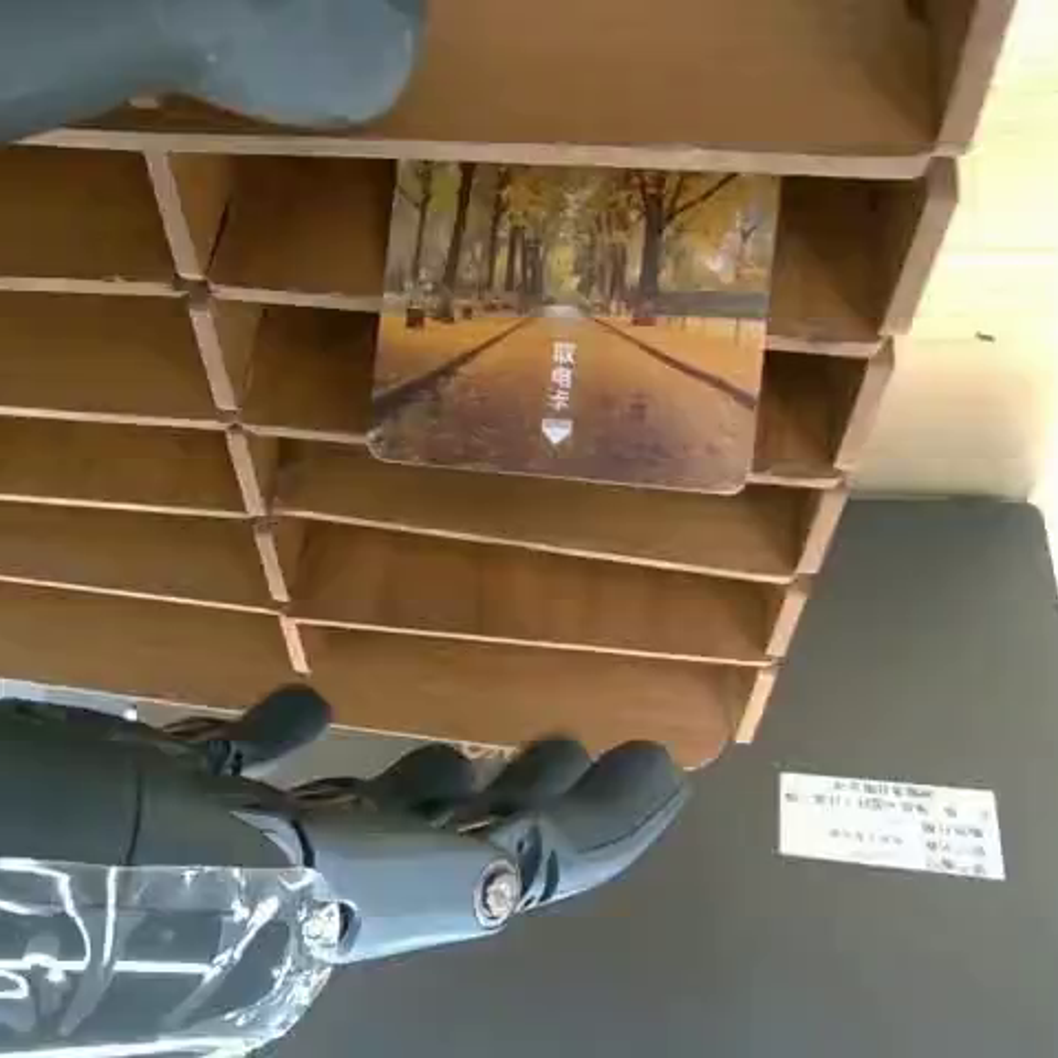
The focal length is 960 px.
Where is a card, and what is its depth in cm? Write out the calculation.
Position in the image: (576, 276)
Opposite edges: (385, 301), (763, 336)
Apparent size = sqrt((763 - 385)**2 + (336 - 301)**2) = 380 px
Actual size ~ 5.2 cm
Depth = focal length * actual size / apparent size = 960 * 5.2 / 380 = 13.1 cm
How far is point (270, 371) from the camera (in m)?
0.158
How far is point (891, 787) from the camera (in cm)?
31.1
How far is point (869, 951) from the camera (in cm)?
28.1
